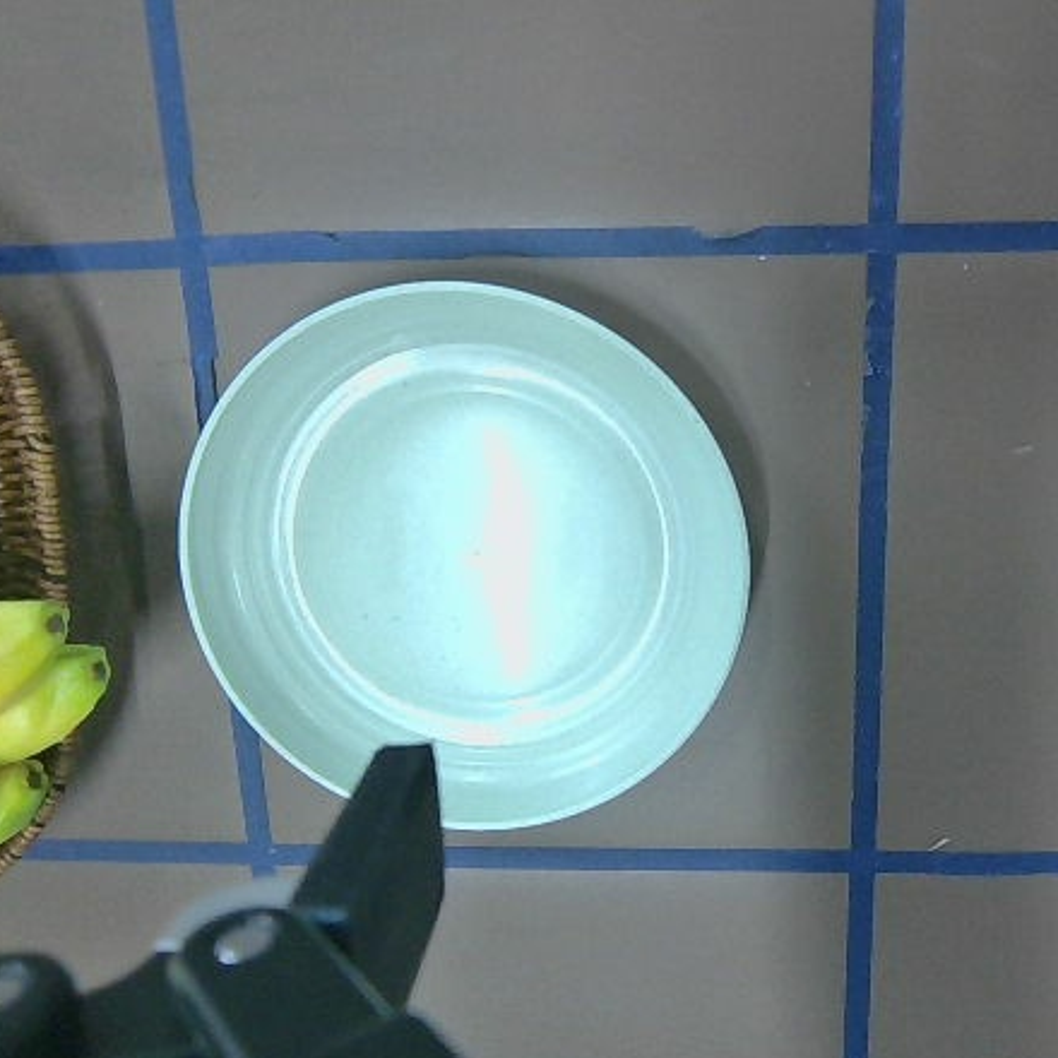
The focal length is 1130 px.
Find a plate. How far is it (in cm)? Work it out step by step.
Location: (465, 520)
Endpoints: (188, 469), (738, 635)
Size in the image = sqrt((738 - 188)^2 + (635 - 469)^2) = 575 px
Physical size ≈ 19.8 cm
Depth = focal length * physical size / size in the image = 1130 * 19.8 / 575 = 38.9 cm
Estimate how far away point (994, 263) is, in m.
0.381
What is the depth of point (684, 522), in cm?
39.6
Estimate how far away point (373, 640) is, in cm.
41.9
